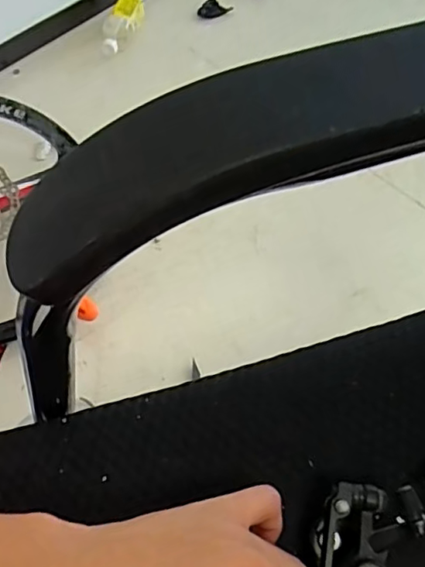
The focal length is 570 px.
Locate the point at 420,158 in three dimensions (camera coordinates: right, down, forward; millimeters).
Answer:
(393, -236, 1099)

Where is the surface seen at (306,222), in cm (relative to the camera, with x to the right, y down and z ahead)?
(16.0, -10.3, 98.0)

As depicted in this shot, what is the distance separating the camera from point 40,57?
1.170 m

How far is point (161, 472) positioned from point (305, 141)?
0.211 metres

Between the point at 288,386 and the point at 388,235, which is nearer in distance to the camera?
the point at 288,386

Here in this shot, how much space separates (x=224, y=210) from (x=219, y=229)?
1.34 inches

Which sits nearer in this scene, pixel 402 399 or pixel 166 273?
pixel 402 399

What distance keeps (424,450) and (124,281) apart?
2.104 ft

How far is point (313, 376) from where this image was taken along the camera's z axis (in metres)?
0.367

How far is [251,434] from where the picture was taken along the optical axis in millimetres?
337

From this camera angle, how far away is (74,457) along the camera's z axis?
0.326 meters

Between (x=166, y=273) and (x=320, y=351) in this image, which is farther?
(x=166, y=273)

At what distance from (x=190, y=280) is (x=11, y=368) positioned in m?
0.312

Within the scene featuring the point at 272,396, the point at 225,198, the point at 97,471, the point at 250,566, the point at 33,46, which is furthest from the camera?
the point at 33,46

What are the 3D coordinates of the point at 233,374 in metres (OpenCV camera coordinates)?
(0.014, 0.059, 0.373)

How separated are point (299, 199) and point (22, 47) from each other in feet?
2.218

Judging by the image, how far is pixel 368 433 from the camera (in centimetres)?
34.7

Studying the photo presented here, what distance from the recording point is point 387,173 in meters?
1.083

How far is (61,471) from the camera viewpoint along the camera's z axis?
320mm

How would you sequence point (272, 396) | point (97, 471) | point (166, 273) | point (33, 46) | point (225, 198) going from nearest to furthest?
point (225, 198)
point (97, 471)
point (272, 396)
point (166, 273)
point (33, 46)

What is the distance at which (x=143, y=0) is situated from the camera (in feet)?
4.098

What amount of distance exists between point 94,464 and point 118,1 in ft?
3.781

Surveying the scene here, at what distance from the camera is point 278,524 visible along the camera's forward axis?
11.42 inches
